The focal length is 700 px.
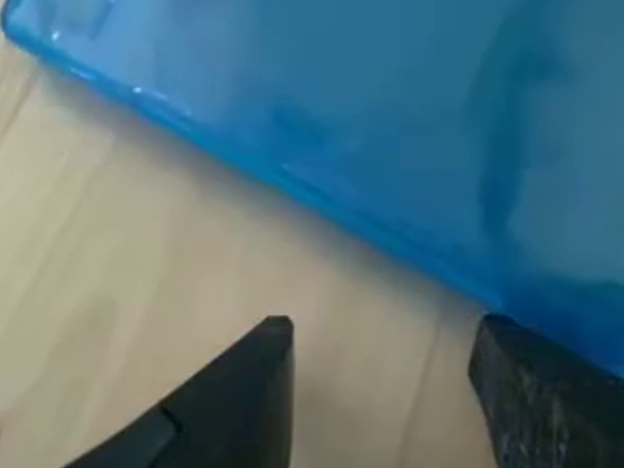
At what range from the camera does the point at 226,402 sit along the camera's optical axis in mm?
75

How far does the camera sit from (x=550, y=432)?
0.082 m

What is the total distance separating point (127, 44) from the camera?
12.4 centimetres

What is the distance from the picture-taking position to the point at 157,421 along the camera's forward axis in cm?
7.0

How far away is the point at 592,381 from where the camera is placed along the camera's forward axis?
8.1 cm

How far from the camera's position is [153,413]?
0.073 meters

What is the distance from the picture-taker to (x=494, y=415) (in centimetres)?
10.0

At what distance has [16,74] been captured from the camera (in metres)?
0.125

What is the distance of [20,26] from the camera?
4.94 inches

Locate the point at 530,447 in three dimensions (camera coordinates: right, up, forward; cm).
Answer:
(2.8, -2.7, 8.8)
